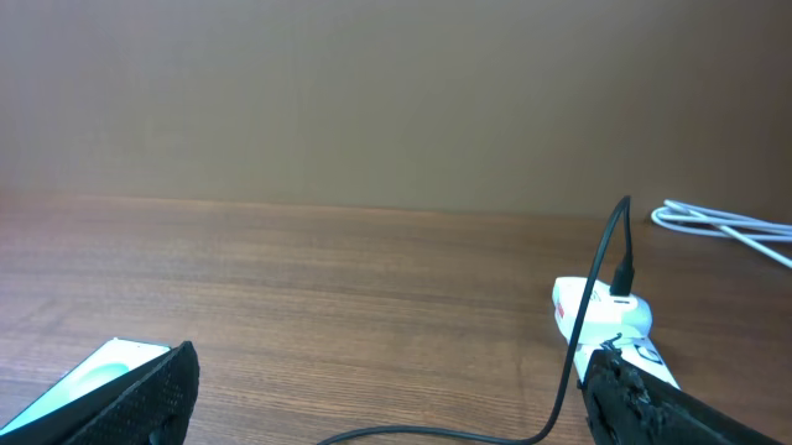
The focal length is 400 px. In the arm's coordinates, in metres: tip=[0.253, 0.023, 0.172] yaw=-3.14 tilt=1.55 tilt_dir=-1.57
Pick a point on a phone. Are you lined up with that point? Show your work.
Phone: at (121, 354)
Spot straight below the gripper: below the image
Offset right in the image ≈ -0.234 m
Offset up in the image ≈ 0.189 m
Image right, in the arm's axes = (cos(yaw), sin(yaw)) = (cos(-3.14), sin(-3.14)) = (-1.000, -0.002)
Image up, in the arm's axes = (-sin(yaw), cos(yaw)) = (0.002, -1.000)
Move = offset right · image right + offset up · image up = -0.234 · (-1.000, -0.002) + 0.189 · (0.002, -1.000) = (0.234, -0.189) m
Goal = tip + move = (0.253, 0.023) + (0.234, -0.189) = (0.487, -0.166) m
Length of the move = √(0.234² + (-0.189)²) = 0.301 m
Lined up (within 0.02 m)? 0.301 ≥ 0.02, so no
